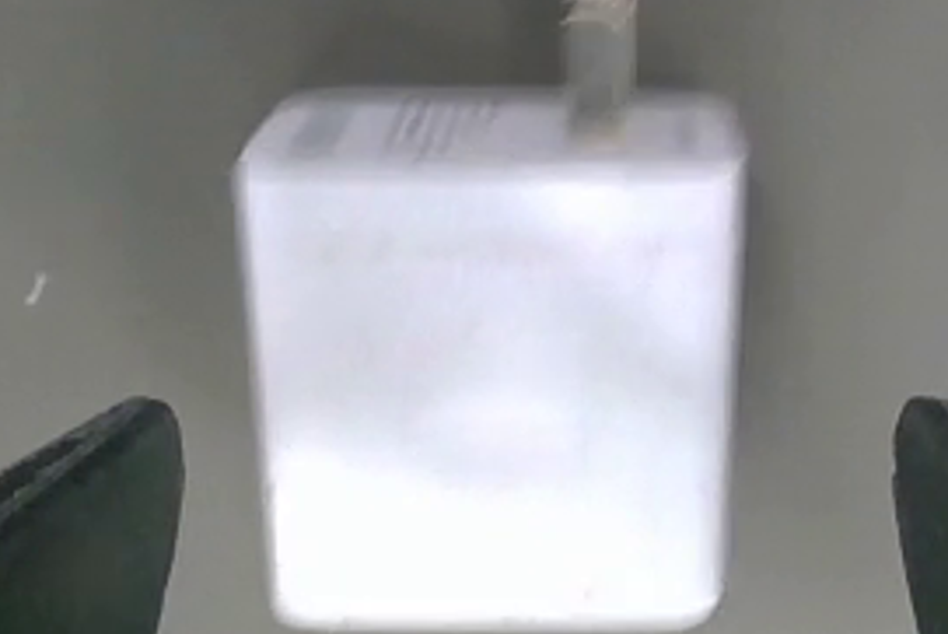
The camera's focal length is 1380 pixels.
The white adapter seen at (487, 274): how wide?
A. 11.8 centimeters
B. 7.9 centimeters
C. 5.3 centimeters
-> C
